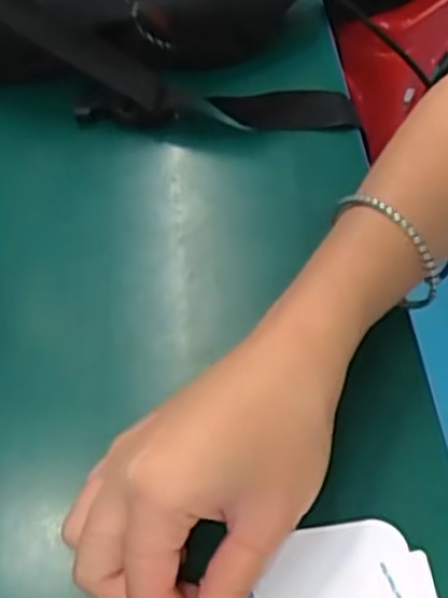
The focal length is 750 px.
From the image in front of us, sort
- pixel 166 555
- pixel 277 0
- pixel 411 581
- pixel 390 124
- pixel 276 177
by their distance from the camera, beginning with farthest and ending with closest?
1. pixel 390 124
2. pixel 277 0
3. pixel 276 177
4. pixel 411 581
5. pixel 166 555

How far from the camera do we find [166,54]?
18.58 inches

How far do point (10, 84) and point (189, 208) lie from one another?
16.0 cm

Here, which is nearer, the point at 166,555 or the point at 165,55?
the point at 166,555

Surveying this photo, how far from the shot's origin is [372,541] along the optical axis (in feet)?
1.010

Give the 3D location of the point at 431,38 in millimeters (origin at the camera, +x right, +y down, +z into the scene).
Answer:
(290, -364, 1004)

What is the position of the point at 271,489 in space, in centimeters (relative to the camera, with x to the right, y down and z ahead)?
(1.7, 6.6, 27.1)

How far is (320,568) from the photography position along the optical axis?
0.999 ft

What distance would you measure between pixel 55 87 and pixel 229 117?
0.384 ft

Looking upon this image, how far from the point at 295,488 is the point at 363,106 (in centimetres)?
89.5

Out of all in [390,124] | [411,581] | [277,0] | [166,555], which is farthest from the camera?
[390,124]

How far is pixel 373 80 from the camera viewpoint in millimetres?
1034

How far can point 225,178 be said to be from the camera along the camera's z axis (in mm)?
439

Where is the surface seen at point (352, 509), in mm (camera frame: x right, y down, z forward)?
(53, 85, 314)

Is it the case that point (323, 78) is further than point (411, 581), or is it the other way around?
point (323, 78)

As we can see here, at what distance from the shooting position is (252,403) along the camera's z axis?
27.3 cm

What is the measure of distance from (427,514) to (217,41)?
0.323 meters

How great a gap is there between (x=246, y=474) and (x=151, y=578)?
0.046 metres

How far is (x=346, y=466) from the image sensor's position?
1.048 feet

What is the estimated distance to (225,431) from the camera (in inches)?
10.53

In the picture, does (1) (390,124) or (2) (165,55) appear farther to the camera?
(1) (390,124)

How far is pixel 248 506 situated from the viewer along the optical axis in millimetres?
270

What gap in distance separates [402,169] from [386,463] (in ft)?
0.435
